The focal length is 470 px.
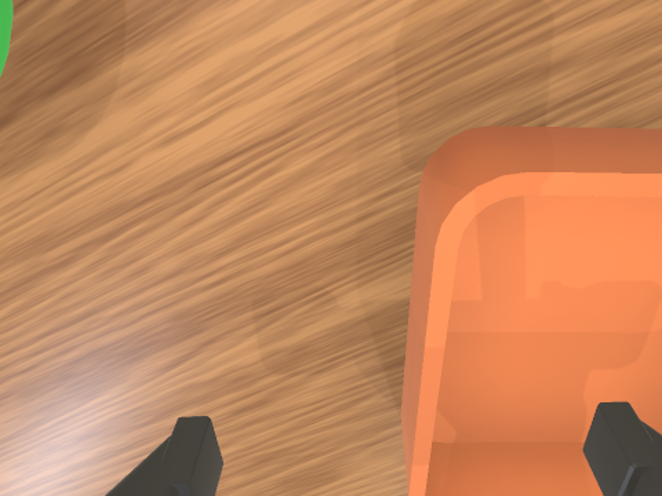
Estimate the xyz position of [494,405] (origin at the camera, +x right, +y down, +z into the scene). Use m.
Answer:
(0.069, 0.067, 0.193)

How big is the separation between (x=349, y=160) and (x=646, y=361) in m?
0.144

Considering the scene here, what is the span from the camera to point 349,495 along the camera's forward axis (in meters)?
0.233

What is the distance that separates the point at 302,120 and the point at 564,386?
0.487 ft

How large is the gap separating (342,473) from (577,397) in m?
0.113

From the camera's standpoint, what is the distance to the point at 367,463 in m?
0.220

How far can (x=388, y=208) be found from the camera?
153 mm

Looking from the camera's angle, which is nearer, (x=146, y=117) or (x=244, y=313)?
(x=146, y=117)

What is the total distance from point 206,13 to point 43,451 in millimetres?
204

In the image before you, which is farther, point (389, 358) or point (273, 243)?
point (389, 358)

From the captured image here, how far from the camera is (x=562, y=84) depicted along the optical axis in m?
0.130

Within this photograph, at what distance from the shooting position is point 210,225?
0.160m

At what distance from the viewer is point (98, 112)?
0.468 feet

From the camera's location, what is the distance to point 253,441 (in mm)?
215

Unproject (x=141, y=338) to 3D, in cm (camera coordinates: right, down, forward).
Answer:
(-7.2, 3.4, 18.6)

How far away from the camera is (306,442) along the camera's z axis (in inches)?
8.42
